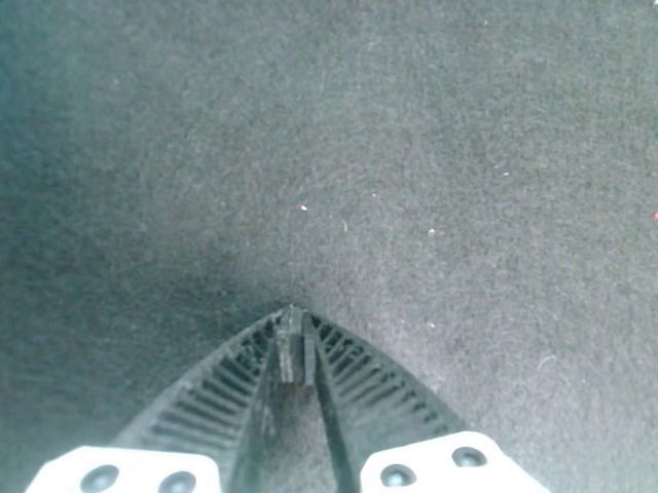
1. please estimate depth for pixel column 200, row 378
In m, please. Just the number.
0.098
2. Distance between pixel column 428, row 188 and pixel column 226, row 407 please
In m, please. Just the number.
0.098
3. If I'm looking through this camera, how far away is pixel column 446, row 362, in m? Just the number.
0.148
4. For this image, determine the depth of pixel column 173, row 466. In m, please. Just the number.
0.074
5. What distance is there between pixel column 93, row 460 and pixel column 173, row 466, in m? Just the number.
0.013
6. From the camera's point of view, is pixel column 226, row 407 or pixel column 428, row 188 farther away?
pixel column 428, row 188
